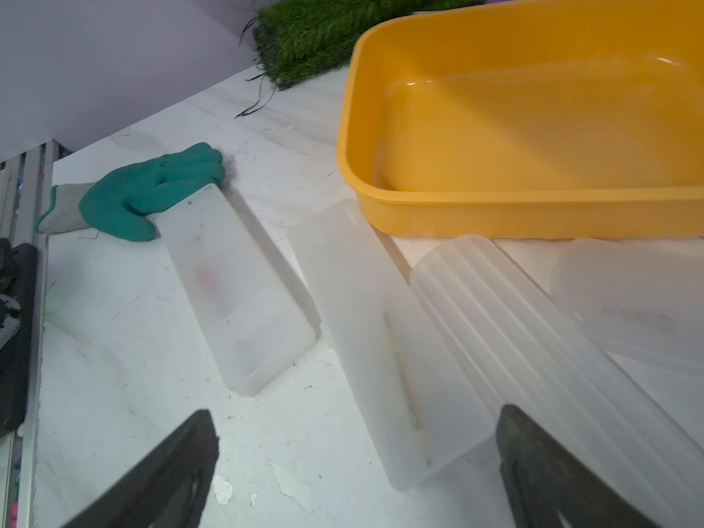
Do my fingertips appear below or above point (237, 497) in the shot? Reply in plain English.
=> The fingertips appear above point (237, 497) in the shot.
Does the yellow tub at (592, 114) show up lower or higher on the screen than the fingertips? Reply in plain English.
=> The yellow tub at (592, 114) is higher in the picture.
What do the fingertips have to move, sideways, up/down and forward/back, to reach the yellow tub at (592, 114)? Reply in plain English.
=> About 24.8cm right, 6.7cm up and 28.2cm forward.
